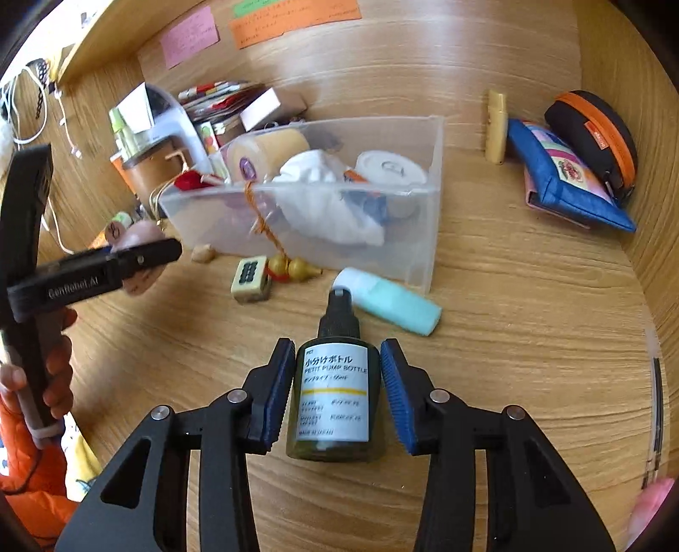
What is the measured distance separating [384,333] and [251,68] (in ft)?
1.462

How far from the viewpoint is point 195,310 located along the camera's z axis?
196mm

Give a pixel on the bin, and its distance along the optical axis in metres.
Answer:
[425, 255], 0.149 metres

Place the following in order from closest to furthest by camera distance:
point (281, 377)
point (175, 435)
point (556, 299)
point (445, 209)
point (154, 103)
point (175, 435) < point (281, 377) < point (556, 299) < point (445, 209) < point (154, 103)

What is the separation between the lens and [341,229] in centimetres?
15.9

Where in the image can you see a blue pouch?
(565,178)

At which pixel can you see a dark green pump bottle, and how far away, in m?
(333, 399), 0.081 m

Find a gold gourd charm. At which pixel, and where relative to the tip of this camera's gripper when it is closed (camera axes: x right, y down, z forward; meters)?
(293, 268), offset (-0.032, -0.046, 0.059)

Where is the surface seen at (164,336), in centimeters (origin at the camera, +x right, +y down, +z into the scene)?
(-14.2, 4.6, 18.2)

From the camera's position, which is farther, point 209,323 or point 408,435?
point 209,323

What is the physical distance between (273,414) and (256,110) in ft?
1.239

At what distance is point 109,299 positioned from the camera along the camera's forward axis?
0.777 ft

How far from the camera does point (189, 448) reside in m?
0.062

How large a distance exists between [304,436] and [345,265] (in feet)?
0.423

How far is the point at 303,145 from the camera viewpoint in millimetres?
234

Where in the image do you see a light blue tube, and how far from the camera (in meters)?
(391, 304), 0.153 meters

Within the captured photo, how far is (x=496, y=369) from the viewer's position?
122 millimetres

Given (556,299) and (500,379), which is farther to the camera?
(556,299)

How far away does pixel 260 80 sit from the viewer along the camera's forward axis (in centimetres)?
32.5

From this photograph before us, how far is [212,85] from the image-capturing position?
1.026 feet

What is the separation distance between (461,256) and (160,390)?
0.247 meters

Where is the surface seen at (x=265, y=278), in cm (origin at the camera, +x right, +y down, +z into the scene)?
(-5.2, -0.3, 19.0)
